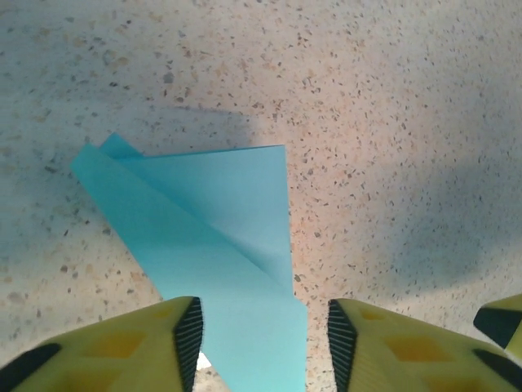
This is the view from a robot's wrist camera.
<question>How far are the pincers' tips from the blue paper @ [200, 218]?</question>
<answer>Approx. 5.5 centimeters.</answer>
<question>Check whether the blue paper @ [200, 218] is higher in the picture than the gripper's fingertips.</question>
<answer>Yes.</answer>
